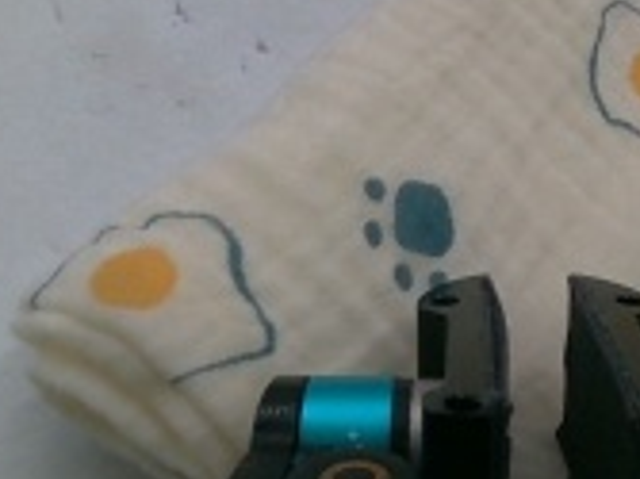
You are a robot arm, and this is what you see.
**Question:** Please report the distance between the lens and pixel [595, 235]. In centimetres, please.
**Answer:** Around 12.1 cm.

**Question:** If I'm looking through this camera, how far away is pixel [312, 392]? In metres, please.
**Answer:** Looks like 0.081 m.

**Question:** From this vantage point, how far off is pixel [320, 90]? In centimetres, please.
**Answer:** Roughly 12.8 cm.

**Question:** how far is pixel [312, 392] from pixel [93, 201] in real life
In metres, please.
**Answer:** I get 0.068 m.

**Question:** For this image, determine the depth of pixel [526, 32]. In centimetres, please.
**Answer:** 14.4 cm, roughly.

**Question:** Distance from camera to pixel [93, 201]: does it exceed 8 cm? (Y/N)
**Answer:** Y

